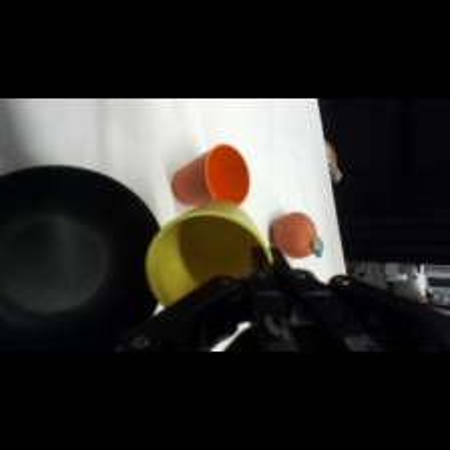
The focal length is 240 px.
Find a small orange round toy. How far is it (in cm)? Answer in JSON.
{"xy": [296, 236], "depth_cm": 45.4}
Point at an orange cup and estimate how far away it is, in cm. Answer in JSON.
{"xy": [221, 171], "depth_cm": 35.1}
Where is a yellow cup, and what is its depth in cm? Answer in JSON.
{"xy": [209, 242], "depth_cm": 20.6}
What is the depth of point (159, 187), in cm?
33.0
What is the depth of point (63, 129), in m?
0.255
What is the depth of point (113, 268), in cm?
27.2
